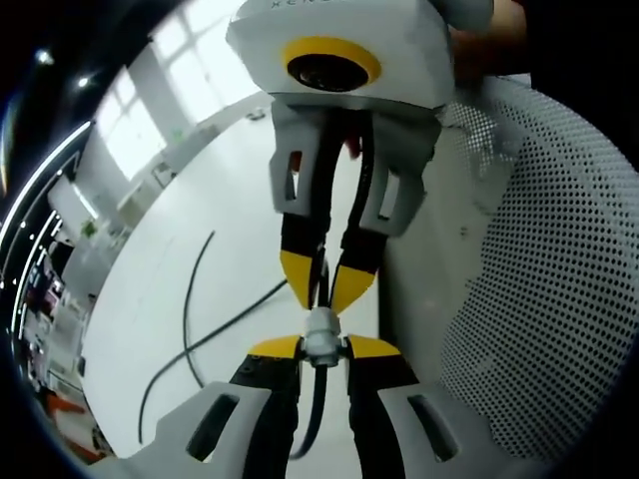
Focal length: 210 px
So how far away from us is the point at [322, 229] in this picture? I need it in cm.
=> ~11.7 cm
what depth is the point at [308, 205] at
I need it in cm.
=> ~11.0 cm
Give me the range from the camera to the point at [215, 375]. I need it in cm.
=> ~22.7 cm
Quick one: the point at [302, 94] or the point at [369, 63], which is farther out from the camera?
=> the point at [302, 94]
Report the depth value at the point at [147, 198]. I need it in cm.
=> ~233.5 cm
